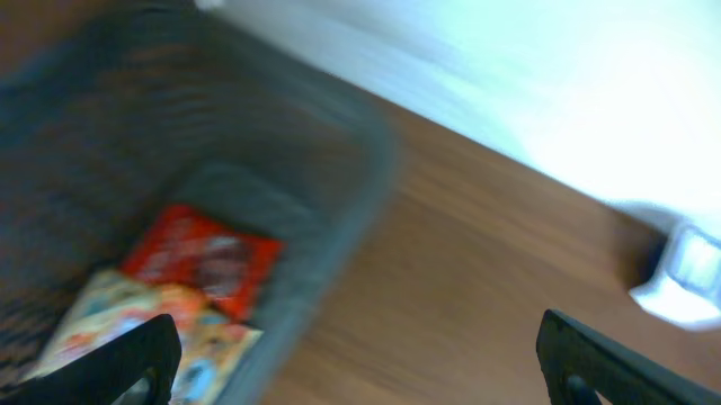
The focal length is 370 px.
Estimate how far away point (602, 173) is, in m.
0.586
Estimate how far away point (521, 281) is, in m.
0.561
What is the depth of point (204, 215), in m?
0.512
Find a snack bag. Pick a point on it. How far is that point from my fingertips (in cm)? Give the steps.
Where the fingertips would meet: at (357, 332), depth ≈ 9.5 cm
Snack bag: at (194, 253), depth ≈ 46.9 cm
Forward = object depth - fingertip depth = 46.9 - 9.5 = 37.4 cm
Right of the fingertips ≈ -21.4 cm
Down from the fingertips ≈ 3.1 cm
Total distance = √(forward² + right² + down²) = √(37.4² + (-21.4)² + 3.1²) = 43.2 cm
